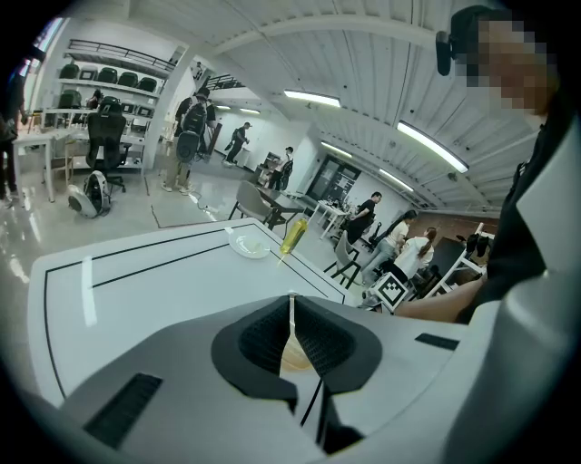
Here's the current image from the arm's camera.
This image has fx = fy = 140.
- depth order the surface at 331,184 vs the surface at 410,284 - farther: the surface at 331,184
- depth order the surface at 305,151 vs the surface at 240,243 - farther: the surface at 305,151
- depth order the surface at 252,265 vs the surface at 315,153 - farther: the surface at 315,153
- distance between the surface at 252,265 and the surface at 242,161: 19ft
- depth to the surface at 242,161: 16ft
- the surface at 240,243 distance from the surface at 410,284: 11ft
- estimated 3D distance, the surface at 331,184 to the surface at 315,153: 4ft
